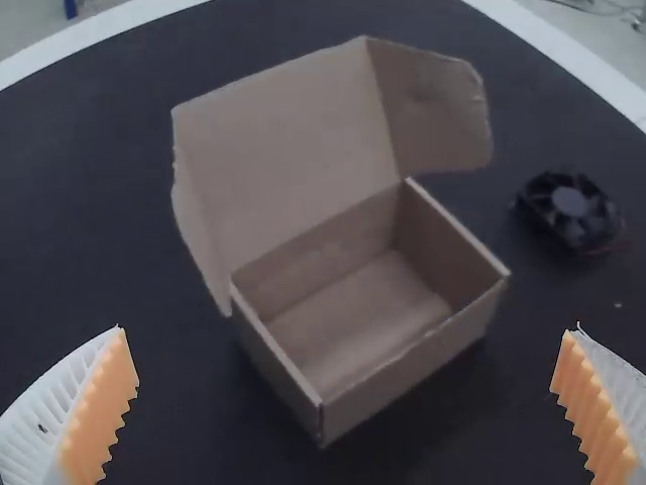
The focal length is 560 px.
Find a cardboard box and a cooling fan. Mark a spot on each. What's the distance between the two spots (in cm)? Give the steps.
Cardboard box: at (355, 287), depth ≈ 49.9 cm
Cooling fan: at (566, 204), depth ≈ 54.2 cm
Difference across the image ≈ 23.6 cm
Depth difference = 54.2 − 49.9 = 4.3 cm
Total distance = √(difference across the image² + depth difference²) = √(23.6² + 4.3²) = 24.0 cm
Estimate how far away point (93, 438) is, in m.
0.106
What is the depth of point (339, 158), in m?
0.422
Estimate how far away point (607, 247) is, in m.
0.528
